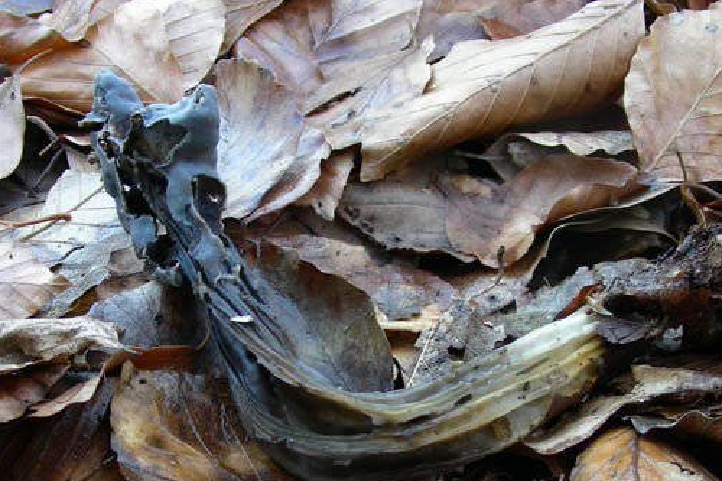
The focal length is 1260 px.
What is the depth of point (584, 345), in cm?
23.5
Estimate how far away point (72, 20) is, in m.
0.31
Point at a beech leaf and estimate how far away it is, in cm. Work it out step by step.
Position in the image: (510, 84)
Endpoints: (363, 150), (643, 26)
Size in pixels = √((643 − 363)² + (150 − 26)²) = 306 px
Physical size ≈ 7.0 cm
Distance from the camera = focal length × physical size ÷ size in pixels = 1260 × 7.0 ÷ 306 = 28.8 cm
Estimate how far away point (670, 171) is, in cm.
27.7
